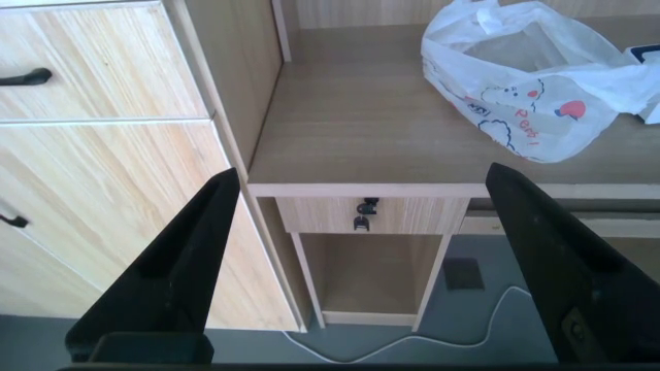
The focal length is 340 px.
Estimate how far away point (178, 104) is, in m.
0.367
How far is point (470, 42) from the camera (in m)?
0.535
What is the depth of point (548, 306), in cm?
9.5
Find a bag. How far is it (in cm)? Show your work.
Position in the image: (536, 76)
Opposite edges: (424, 34), (617, 115)
Size in the image = √((617 - 424)² + (115 - 34)²) = 209 px
Real size ≈ 25.8 cm
Depth = focal length × real size / size in the image = 340 × 25.8 / 209 = 42.0 cm
